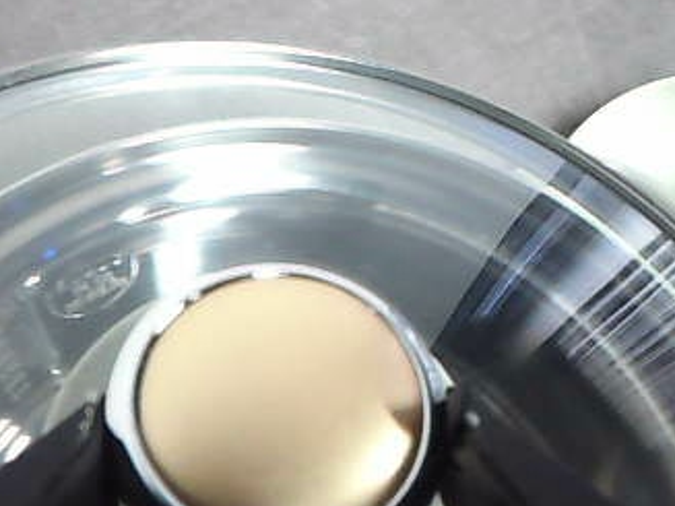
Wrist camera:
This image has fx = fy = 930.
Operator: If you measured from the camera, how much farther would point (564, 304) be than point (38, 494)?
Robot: 112 millimetres.
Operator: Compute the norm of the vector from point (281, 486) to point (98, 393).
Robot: 50 millimetres.
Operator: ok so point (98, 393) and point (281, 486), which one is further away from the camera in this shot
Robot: Point (98, 393).
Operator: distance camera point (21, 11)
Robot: 439 millimetres.
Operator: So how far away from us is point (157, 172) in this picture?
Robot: 219 millimetres.
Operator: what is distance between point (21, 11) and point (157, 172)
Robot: 264 millimetres.
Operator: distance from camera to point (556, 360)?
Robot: 209 millimetres.
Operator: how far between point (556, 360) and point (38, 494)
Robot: 137 millimetres.
